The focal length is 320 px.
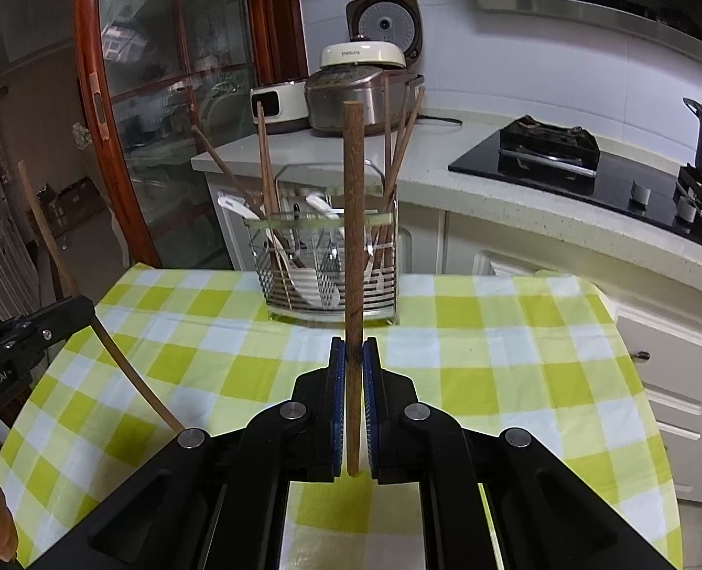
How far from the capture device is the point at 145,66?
69.6 cm

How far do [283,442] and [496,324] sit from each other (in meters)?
0.341

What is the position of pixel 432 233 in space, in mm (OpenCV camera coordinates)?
(140, -88, 539)

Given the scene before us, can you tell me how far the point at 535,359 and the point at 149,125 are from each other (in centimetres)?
116.1

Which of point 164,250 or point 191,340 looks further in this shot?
point 164,250

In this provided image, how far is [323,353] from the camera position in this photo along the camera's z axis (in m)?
0.348

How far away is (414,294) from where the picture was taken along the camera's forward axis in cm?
41.4

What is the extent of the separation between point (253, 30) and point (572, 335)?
1378 millimetres

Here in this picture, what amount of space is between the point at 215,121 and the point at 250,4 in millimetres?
518

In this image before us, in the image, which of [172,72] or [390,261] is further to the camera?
[172,72]

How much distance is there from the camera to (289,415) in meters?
0.079

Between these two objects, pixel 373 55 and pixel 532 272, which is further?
pixel 373 55

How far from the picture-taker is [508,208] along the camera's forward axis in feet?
1.325

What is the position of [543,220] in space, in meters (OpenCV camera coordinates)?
(0.262, -0.085, 0.378)

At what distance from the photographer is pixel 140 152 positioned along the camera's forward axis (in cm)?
81.9

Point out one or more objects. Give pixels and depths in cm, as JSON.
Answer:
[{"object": "black hob", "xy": [548, 153], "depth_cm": 50.3}]

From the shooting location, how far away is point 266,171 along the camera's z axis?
34.8 cm

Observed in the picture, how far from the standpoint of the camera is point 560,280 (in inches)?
15.73
